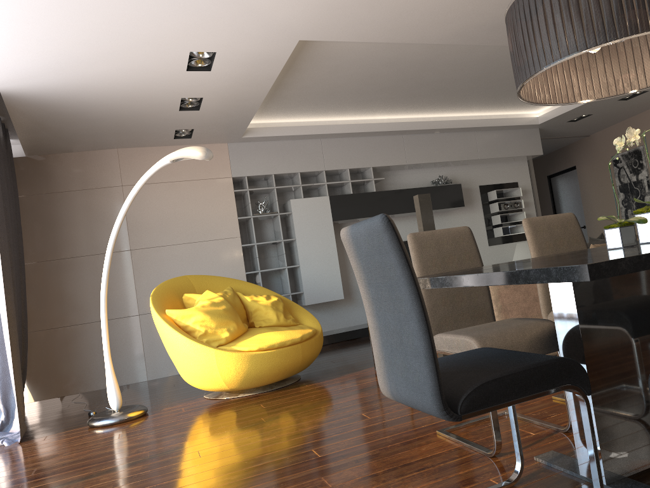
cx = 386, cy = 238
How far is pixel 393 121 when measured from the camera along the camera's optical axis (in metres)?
7.26

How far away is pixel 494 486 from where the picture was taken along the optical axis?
1.93 meters

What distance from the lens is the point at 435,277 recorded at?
195 cm

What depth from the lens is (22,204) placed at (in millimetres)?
5739

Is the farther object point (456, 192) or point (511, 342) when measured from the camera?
point (456, 192)

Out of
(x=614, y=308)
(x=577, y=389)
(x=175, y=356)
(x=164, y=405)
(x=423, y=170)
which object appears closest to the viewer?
(x=577, y=389)

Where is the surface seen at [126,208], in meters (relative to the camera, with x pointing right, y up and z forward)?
(-1.85, 0.21, 3.97)

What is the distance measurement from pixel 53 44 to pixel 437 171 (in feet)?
17.4

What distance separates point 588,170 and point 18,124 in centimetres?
836

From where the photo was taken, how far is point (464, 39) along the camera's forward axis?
444cm

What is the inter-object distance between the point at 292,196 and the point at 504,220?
11.1 feet

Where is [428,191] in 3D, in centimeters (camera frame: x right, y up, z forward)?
(56, 63, 747)

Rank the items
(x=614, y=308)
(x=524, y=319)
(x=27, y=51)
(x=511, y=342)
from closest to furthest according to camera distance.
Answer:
(x=614, y=308), (x=511, y=342), (x=524, y=319), (x=27, y=51)

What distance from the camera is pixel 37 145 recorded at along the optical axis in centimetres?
547

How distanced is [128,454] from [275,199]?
393 centimetres

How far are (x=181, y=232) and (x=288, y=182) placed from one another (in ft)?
4.97

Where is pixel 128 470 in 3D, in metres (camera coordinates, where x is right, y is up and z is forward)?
(-1.30, -1.17, 2.82)

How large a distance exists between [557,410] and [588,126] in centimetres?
696

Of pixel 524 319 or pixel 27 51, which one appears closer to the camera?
pixel 524 319

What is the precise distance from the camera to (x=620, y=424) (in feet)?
6.11

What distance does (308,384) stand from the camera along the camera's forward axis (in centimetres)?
437

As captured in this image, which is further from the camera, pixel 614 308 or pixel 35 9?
pixel 35 9

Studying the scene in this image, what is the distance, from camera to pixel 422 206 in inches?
150
